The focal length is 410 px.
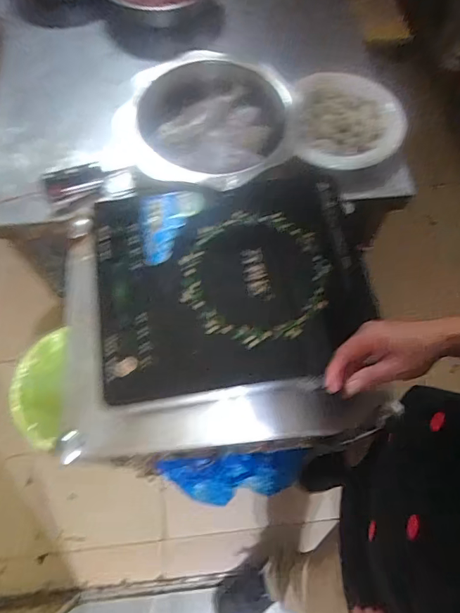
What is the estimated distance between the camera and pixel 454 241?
164.6 centimetres

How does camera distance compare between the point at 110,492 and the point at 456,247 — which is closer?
the point at 110,492

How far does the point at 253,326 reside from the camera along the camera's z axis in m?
0.562

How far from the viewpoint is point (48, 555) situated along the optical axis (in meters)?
1.163

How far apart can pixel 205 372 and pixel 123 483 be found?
0.936 m

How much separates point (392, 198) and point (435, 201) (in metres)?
1.127

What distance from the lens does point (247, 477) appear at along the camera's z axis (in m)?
1.141

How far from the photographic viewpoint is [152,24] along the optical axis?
857 mm

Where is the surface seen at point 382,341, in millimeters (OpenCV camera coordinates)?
(164, 37, 443)

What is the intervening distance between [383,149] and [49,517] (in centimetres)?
130.9

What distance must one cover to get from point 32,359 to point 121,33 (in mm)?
806

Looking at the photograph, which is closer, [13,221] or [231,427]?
[231,427]

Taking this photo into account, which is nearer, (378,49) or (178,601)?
(178,601)

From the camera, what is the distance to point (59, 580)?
3.784 feet

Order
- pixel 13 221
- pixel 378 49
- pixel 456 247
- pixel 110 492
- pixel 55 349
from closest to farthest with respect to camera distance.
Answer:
pixel 13 221 < pixel 55 349 < pixel 110 492 < pixel 456 247 < pixel 378 49

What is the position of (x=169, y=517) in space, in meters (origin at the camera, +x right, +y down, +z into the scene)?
(-0.185, 0.641, 1.253)

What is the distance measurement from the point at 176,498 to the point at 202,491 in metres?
0.208

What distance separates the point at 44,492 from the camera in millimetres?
1255

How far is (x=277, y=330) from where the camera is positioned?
0.561 m

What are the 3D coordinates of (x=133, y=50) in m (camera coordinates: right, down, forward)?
(-0.224, -0.593, 0.957)

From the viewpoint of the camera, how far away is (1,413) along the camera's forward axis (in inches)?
52.82

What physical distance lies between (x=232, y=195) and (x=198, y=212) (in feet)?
0.196

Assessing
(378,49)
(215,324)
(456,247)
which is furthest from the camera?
(378,49)
